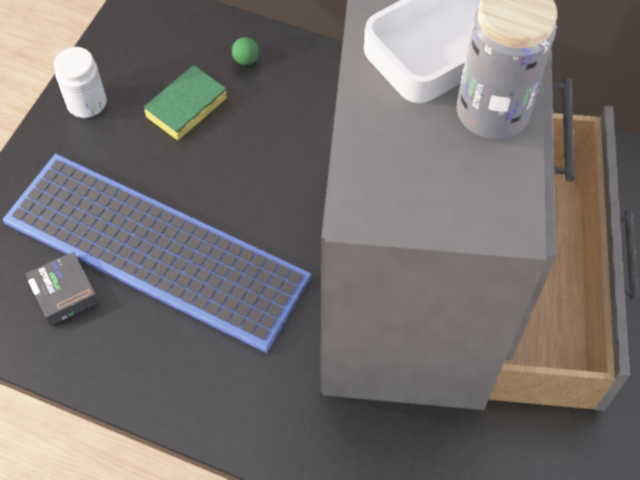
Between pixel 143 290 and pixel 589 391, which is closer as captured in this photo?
pixel 589 391

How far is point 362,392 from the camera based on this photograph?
1.282 m

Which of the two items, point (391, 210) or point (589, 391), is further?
point (589, 391)

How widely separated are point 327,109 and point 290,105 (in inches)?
2.28

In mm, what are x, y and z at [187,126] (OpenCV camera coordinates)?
(-201, -172, 1503)

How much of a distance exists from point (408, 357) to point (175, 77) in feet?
2.140

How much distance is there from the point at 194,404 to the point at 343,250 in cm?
43.6

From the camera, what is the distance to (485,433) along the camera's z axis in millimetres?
1279

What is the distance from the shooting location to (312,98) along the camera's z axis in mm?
1547

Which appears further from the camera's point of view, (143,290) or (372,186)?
(143,290)

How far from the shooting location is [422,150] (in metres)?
1.002

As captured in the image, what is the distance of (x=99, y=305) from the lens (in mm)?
1369

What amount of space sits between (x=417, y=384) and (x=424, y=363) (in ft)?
0.224

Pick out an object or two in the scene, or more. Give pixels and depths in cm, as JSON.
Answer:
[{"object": "tray", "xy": [421, 45], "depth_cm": 106.7}, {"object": "box", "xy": [62, 288], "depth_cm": 135.1}]

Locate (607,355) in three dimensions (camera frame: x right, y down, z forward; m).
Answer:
(0.353, 0.142, 1.216)

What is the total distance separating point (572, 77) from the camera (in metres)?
1.828

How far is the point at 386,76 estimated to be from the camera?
3.430ft

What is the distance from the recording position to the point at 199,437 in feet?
4.185
